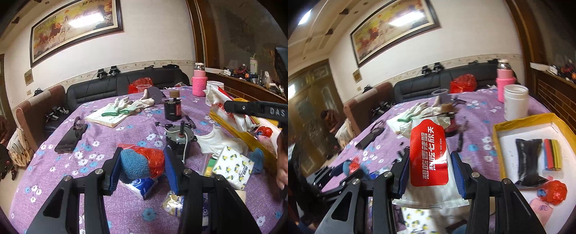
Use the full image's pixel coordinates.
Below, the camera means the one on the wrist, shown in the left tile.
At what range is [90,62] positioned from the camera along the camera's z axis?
54.84 inches

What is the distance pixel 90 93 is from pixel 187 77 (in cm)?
145.4

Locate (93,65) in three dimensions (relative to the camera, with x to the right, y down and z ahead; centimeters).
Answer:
(-76.6, -86.3, 142.3)

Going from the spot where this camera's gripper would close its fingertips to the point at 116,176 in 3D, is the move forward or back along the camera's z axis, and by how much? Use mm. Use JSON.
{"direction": "back", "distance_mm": 49}

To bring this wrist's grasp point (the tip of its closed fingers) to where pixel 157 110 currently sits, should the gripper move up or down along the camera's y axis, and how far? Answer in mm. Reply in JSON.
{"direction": "up", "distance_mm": 78}

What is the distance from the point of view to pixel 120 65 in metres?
1.502

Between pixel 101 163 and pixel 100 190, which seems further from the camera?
pixel 101 163

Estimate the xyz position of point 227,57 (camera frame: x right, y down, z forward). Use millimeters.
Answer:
(1105, -845, 957)

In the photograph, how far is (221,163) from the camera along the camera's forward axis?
0.439 feet

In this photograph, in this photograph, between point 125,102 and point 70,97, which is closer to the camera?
point 125,102

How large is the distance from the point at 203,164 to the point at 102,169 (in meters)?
0.197

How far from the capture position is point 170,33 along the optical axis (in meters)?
1.351

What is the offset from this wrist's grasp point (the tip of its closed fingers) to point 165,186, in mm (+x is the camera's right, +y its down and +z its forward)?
(37, 78, 32)

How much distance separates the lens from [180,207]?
0.346ft

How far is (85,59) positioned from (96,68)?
0.254 metres

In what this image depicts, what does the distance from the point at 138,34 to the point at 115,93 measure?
1.007m

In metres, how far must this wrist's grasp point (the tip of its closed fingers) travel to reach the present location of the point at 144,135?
0.168

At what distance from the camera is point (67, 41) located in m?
1.109

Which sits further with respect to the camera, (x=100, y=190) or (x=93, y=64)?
(x=93, y=64)

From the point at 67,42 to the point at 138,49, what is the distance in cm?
119.8

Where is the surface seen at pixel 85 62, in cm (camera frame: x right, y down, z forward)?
(-90.3, -90.3, 137.8)

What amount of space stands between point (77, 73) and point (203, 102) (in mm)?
1771

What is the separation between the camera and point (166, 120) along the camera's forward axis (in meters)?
0.354

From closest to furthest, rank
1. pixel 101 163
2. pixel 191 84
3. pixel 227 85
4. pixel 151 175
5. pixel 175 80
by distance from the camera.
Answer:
pixel 151 175
pixel 101 163
pixel 227 85
pixel 175 80
pixel 191 84

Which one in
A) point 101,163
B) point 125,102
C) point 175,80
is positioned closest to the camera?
point 101,163

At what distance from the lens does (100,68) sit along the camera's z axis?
4.806ft

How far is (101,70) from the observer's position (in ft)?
4.674
